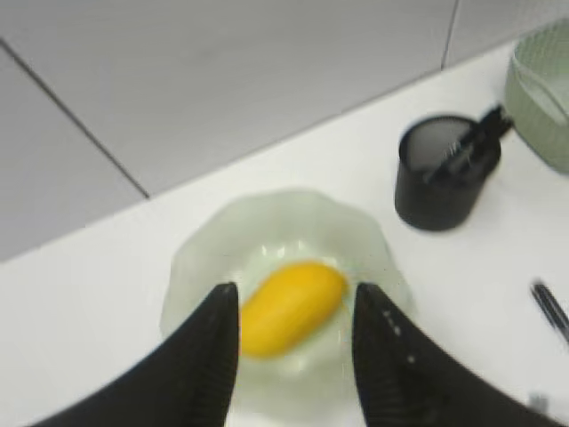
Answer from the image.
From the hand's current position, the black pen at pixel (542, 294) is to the right.
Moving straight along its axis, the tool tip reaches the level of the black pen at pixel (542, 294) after twenty-four centimetres.
